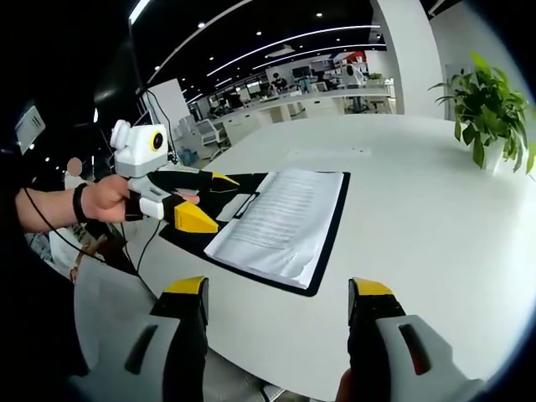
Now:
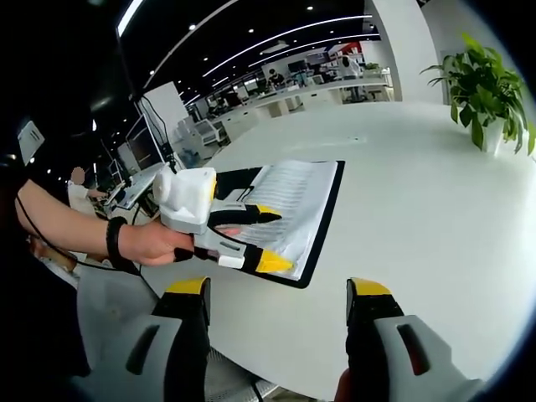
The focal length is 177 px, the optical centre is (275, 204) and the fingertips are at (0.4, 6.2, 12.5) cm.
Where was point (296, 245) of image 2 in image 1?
[303, 254]
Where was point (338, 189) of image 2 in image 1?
[344, 200]
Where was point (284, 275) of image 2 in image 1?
[291, 283]
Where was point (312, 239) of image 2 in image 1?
[320, 248]
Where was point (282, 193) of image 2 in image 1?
[289, 200]
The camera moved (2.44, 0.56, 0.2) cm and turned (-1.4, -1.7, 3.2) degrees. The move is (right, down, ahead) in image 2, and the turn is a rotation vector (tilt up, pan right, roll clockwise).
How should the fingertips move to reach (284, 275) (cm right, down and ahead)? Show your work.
Same point in image 1: (291, 283)
Lens distortion: too large to triangulate
Depth ≈ 22.9 cm
Right of the camera ≈ 1.3 cm
Down from the camera ≈ 9.7 cm
Offset = (right, down, depth) - fingertips = (1.3, 9.7, 22.9) - (0.4, 6.2, 12.5) = (0.9, 3.5, 10.4) cm
Between the fingers? no
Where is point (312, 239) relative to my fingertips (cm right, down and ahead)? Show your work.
Same point in image 1: (320, 248)
Lens distortion: small
With the camera's turn undone = (320, 248) rotated by (1.4, 1.7, -3.2) degrees = (328, 241)
Disparity in x = 328 - 312 = 16 px
Pixels from centre = 328 - 275 = 53 px
Depth = (focal length × move right - pixels from centre × move ahead) / disparity = (177 × 2.44 - 53 × 0.2) / 16 = (431.88 - 10.6) / 16 = 421.28 / 16 = 26.3 cm
Right of the camera ≈ 5.8 cm
Down from the camera ≈ 5.3 cm
Offset = (right, down, depth) - fingertips = (5.8, 5.3, 26.3) - (0.4, 6.2, 12.5) = (5.4, -0.9, 13.8) cm
Between the fingers? no
